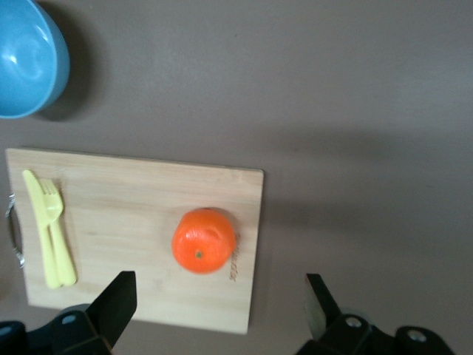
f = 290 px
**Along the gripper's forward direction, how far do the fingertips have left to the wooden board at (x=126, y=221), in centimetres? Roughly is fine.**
Approx. 21 cm

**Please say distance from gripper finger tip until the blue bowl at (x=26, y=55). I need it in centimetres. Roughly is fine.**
Approx. 36 cm

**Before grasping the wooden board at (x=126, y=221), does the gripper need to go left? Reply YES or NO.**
YES

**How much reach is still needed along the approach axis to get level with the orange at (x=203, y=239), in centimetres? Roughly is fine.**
Approx. 15 cm

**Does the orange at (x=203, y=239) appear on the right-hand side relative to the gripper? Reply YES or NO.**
NO

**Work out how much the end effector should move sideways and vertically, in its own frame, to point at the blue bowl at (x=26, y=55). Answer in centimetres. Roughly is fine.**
24 cm to the left; 19 cm up

